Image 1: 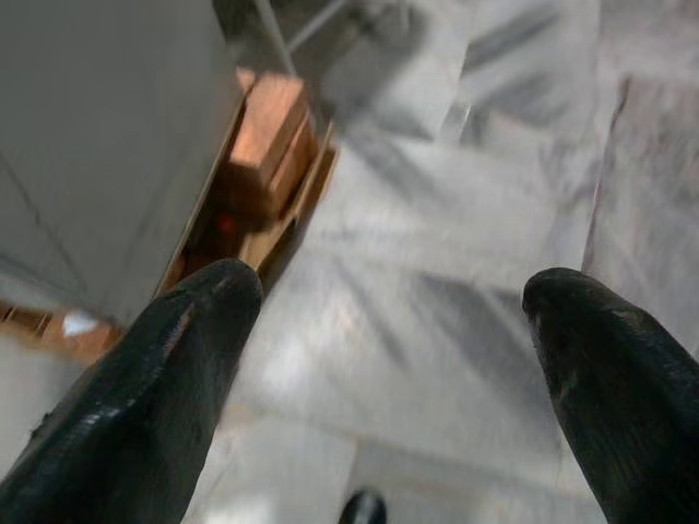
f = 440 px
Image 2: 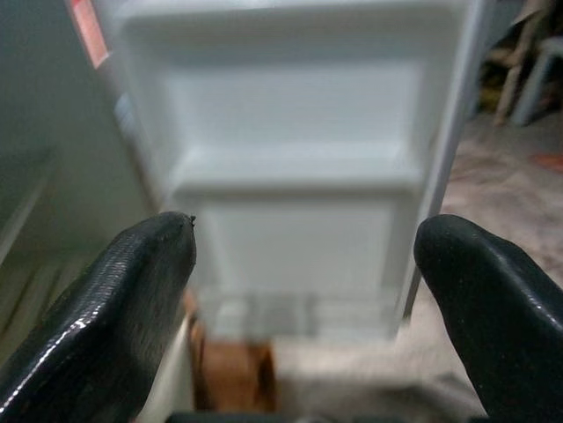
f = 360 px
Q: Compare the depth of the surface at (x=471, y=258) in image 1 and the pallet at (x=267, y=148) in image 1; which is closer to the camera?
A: the pallet at (x=267, y=148) in image 1
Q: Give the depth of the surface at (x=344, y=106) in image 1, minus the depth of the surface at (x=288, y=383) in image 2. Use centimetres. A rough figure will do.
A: 16 centimetres
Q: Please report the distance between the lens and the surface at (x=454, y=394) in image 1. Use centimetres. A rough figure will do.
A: roughly 74 centimetres
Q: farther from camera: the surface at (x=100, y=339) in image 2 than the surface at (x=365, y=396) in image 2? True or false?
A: false
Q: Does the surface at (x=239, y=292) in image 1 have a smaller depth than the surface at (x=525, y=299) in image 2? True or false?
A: false
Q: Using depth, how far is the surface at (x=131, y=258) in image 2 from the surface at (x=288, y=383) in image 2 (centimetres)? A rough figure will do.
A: roughly 88 centimetres
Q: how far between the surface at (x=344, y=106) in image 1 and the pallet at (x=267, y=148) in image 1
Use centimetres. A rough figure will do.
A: roughly 35 centimetres
